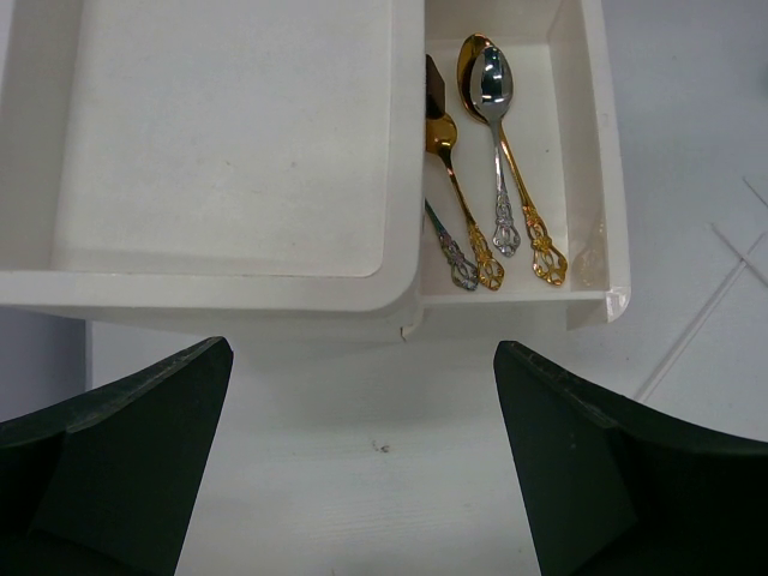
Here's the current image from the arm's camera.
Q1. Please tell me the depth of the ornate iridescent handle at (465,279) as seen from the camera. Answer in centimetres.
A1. 35.9

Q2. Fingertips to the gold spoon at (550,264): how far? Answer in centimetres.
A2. 25.1

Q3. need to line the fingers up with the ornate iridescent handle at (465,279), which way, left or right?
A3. right

